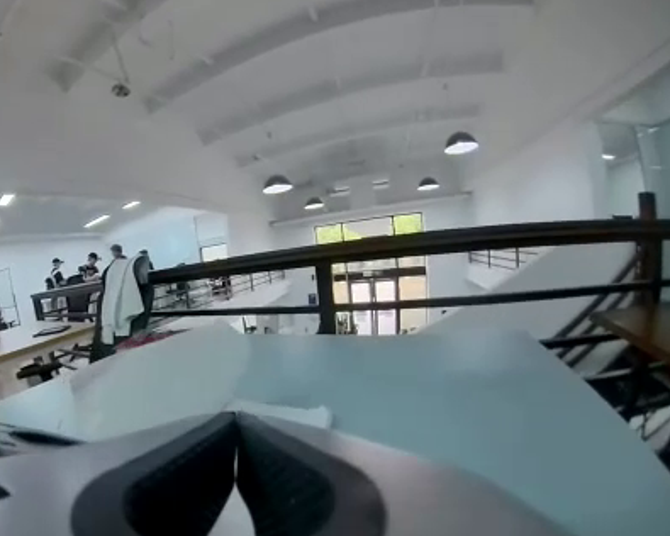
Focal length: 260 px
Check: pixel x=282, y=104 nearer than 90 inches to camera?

No.

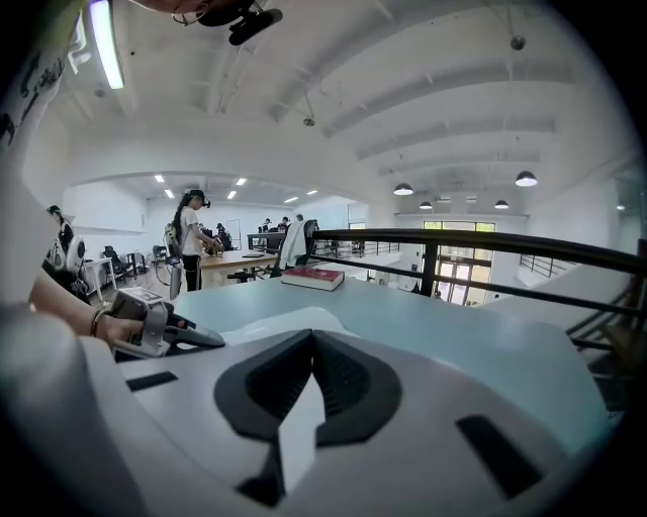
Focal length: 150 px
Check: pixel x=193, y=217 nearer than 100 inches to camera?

Yes.

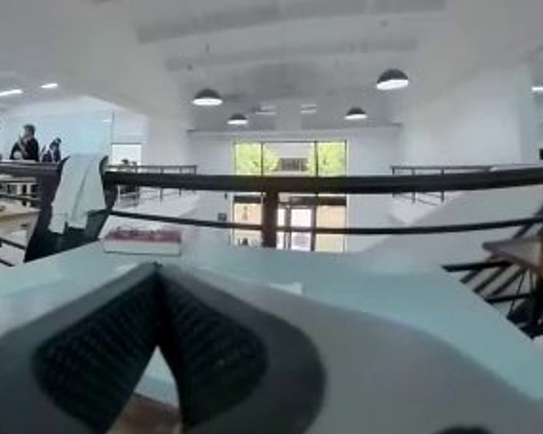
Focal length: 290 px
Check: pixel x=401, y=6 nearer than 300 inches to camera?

Yes.

